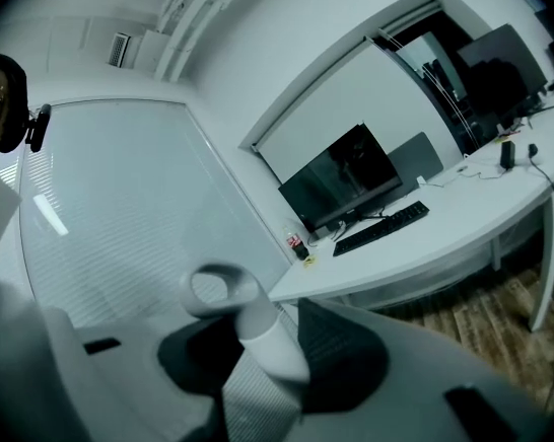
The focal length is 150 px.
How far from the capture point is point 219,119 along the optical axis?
1.239 metres

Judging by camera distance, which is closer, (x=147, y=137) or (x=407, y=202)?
(x=407, y=202)

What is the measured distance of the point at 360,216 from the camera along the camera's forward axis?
2.842 feet

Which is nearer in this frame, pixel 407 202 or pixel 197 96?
pixel 407 202

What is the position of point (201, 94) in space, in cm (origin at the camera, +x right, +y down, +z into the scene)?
(-79.3, -133.2, 125.5)

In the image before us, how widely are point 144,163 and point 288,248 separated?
1.012 metres

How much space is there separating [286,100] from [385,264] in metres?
1.238

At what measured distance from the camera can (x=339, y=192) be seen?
806 millimetres

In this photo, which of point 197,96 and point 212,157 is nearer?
point 212,157

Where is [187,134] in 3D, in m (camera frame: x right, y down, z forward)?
(-0.645, -0.628, 0.933)

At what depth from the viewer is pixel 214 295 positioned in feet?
1.999

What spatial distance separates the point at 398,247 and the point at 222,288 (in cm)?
72.7

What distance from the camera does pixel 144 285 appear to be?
0.439 metres

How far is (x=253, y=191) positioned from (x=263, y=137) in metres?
0.548

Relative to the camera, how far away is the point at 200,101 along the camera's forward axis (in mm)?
1190

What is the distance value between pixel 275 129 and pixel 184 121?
736 millimetres

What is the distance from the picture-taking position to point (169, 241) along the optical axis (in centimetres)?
58.5

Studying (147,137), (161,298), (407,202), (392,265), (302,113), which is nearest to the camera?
(392,265)

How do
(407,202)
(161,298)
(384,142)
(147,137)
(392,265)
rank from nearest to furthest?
1. (392,265)
2. (161,298)
3. (407,202)
4. (147,137)
5. (384,142)

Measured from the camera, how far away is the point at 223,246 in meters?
0.761

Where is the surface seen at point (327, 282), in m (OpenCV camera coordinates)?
(0.191, 0.233, 0.541)

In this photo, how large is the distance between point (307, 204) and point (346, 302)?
83.4cm

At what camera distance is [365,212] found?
2.800 feet
